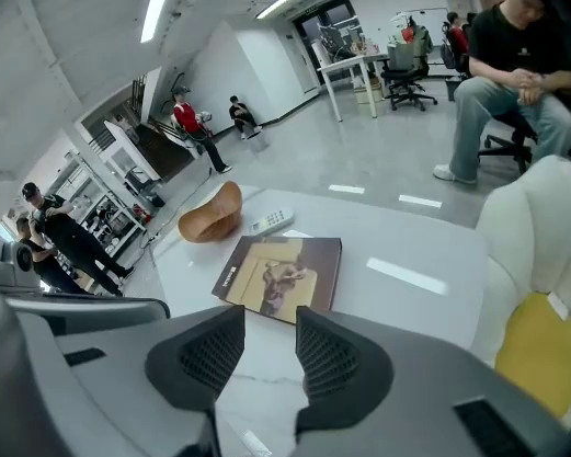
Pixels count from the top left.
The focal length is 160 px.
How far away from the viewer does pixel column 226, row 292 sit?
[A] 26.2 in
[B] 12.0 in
[B] 12.0 in
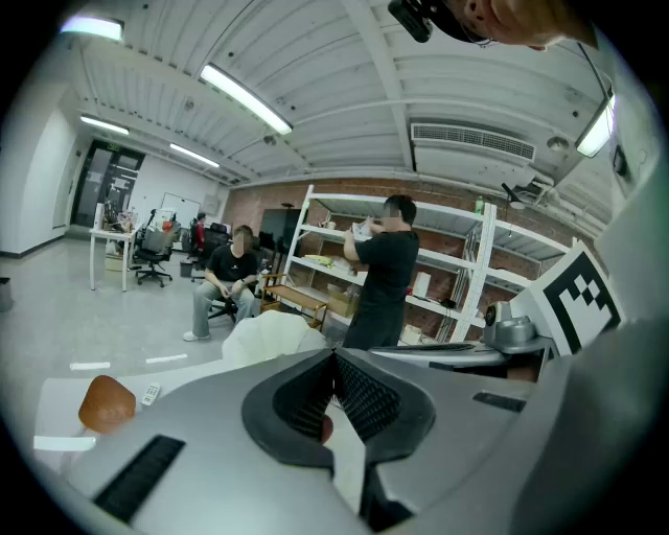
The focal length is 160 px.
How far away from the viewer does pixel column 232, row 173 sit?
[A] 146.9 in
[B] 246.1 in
[A] 146.9 in
